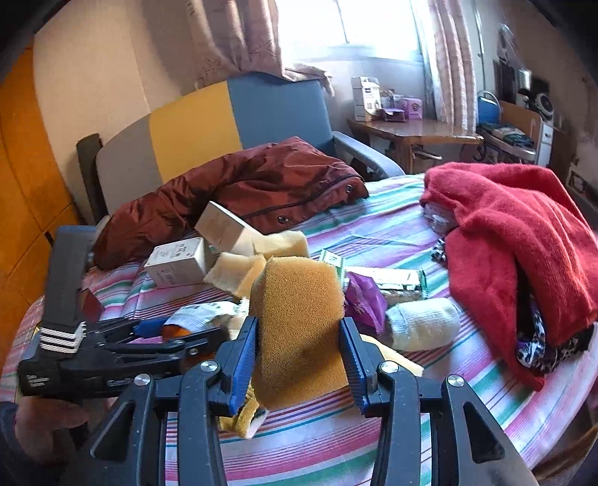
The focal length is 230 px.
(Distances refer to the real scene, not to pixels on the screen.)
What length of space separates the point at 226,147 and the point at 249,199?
1.846ft

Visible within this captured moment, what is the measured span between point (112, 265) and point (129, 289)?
0.103 meters

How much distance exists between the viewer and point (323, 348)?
0.099 metres

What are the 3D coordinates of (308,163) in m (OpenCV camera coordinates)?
(0.019, -0.176, 0.383)

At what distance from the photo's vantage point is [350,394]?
6.70 inches

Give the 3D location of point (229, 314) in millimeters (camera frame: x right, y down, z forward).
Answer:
(-56, 43, 179)

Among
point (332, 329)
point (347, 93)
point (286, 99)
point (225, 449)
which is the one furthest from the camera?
point (347, 93)

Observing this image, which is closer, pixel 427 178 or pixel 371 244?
pixel 371 244

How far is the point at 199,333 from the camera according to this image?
0.159m

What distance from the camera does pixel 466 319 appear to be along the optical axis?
192 millimetres

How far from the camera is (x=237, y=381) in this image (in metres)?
0.065

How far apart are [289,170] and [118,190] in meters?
0.917

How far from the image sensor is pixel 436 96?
0.855 m

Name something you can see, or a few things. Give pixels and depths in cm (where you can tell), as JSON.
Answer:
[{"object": "jacket", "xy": [239, 194], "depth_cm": 37.2}, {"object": "fuzzy red blanket", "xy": [523, 239]}, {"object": "round desk", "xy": [429, 129], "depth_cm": 72.9}]

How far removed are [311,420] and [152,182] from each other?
1.005 metres

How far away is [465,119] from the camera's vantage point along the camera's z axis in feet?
2.749

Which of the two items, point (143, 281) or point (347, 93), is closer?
point (143, 281)

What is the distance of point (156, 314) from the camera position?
273 millimetres
